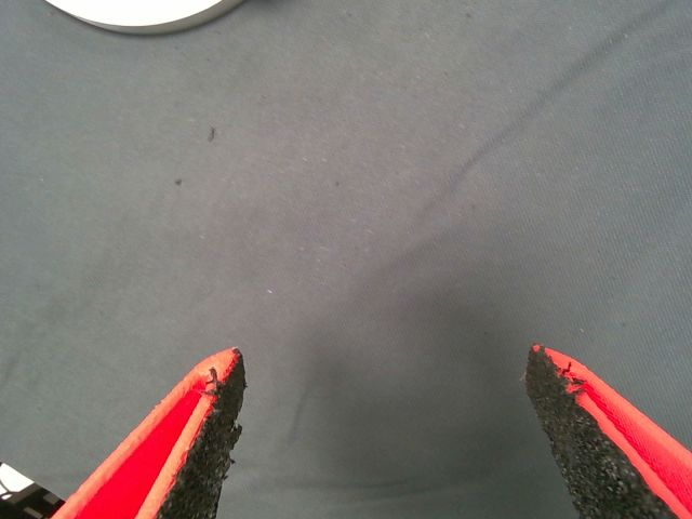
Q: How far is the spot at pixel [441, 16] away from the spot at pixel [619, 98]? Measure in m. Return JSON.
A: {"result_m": 0.069}
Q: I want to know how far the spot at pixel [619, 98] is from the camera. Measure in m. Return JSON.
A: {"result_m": 0.146}
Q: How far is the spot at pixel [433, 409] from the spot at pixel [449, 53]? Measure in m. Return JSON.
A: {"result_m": 0.133}
